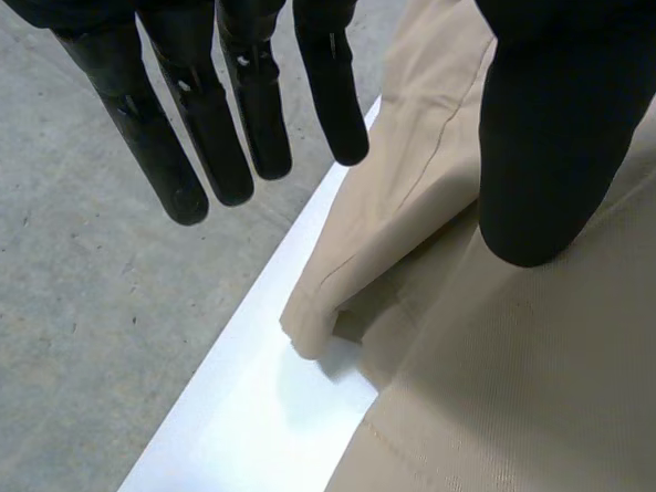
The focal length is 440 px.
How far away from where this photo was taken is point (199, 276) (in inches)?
21.72

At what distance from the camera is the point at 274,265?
537 millimetres

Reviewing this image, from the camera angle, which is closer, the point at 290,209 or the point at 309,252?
the point at 309,252

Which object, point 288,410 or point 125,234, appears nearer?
point 288,410

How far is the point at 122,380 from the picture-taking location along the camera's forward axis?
52.2cm

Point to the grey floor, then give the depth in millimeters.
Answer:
[56,313], 495 millimeters

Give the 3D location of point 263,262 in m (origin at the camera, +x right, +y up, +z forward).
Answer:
(-0.086, -0.022, 0.581)

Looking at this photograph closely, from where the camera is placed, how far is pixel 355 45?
0.619 m

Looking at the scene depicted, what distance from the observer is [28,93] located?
0.476m

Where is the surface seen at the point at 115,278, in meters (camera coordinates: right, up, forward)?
(-0.255, -0.038, 0.516)

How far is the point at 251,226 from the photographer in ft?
1.883

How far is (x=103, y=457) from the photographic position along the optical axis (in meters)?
0.518

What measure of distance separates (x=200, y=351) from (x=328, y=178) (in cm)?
28.1

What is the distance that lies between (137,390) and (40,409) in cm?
10.5

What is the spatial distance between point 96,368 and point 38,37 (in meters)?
0.385

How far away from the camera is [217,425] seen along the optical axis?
378 mm

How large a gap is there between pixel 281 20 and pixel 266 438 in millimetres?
518
